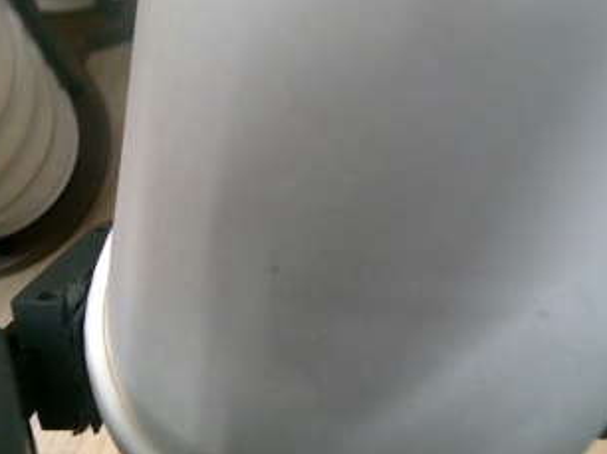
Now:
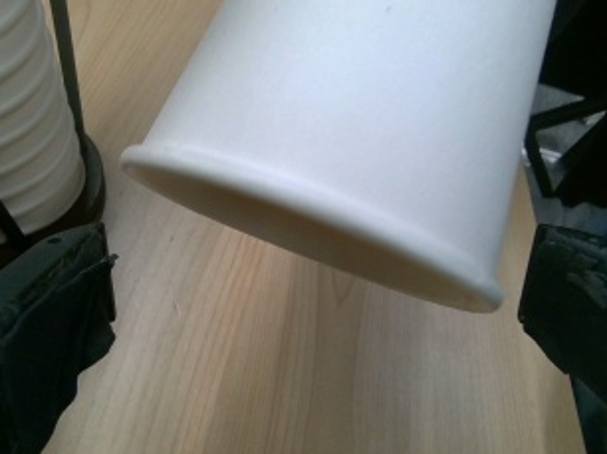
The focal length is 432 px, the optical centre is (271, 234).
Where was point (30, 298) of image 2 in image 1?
on the gripper
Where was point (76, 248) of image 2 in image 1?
on the gripper
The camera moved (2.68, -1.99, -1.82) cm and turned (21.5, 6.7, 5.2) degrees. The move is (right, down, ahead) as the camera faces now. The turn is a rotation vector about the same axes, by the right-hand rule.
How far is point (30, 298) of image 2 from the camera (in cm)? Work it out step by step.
Same point in image 1: it moves with the camera, so can't triangulate
Depth by eye ~ 6.5 cm
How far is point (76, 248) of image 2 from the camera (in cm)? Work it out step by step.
Same point in image 1: it moves with the camera, so can't triangulate
Depth by eye ~ 7.9 cm
